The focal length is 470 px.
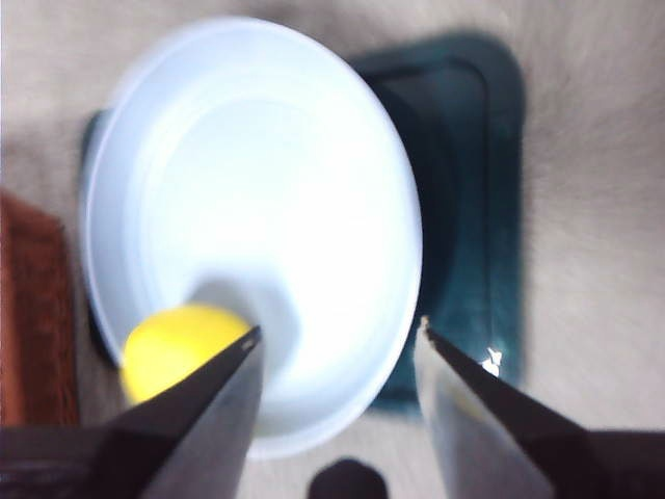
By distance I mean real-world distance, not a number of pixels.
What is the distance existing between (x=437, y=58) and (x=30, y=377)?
281 millimetres

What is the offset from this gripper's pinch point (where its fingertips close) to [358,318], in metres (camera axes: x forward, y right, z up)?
(0.090, 0.007, -0.003)

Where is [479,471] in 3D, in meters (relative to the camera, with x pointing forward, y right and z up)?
(0.091, 0.027, -0.043)

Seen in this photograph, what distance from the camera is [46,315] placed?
0.294 meters

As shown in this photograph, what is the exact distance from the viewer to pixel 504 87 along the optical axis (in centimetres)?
18.1

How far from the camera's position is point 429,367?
0.117m

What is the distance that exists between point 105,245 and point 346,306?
0.468ft

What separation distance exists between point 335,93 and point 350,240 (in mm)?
64

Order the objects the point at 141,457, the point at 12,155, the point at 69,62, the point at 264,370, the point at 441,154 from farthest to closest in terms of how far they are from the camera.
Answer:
the point at 12,155
the point at 69,62
the point at 264,370
the point at 441,154
the point at 141,457

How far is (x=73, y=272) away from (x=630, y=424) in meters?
0.325

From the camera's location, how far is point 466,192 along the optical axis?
7.62 inches

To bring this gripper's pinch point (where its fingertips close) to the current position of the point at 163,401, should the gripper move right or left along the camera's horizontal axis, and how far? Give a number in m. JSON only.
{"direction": "left", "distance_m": 0.034}

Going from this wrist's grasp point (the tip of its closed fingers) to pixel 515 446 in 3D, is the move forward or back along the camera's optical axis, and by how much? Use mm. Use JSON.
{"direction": "back", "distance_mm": 47}

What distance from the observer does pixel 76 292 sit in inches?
12.47

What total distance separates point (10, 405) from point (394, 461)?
211 mm

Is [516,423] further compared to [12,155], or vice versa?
[12,155]

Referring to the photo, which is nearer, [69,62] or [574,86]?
[574,86]

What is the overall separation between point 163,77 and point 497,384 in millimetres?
207

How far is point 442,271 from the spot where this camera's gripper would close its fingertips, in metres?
0.091

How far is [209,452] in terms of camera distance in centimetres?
9.0

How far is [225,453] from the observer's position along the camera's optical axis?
0.098m

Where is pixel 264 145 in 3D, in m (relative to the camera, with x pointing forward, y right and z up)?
(0.228, -0.037, 0.050)

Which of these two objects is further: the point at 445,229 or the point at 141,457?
the point at 445,229

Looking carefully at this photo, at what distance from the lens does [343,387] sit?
20.9 centimetres

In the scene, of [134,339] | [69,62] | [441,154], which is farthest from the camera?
[69,62]

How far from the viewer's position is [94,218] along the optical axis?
25.7cm

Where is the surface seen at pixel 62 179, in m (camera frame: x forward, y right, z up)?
(0.316, -0.186, 0.046)
